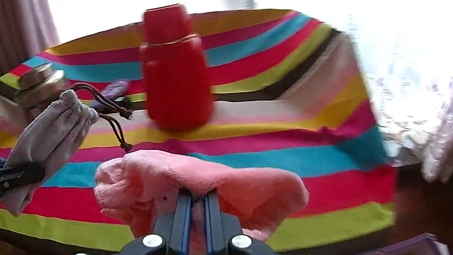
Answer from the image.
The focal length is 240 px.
Splitting the image with a vertical line between the red bottle @ [176, 73] and the gold-lidded jar, is the red bottle @ [176, 73] in the right or left part?
right
To grab the red bottle @ [176, 73] from the side while staying clear of the pouch, approach from its left or right side, camera's view?
right
Compared with the gold-lidded jar, does the pouch need the focus ring turned more toward infinity?
no
Would the gold-lidded jar be in the half of this photo touching the neighbouring image if the neighbour went on the right?
no
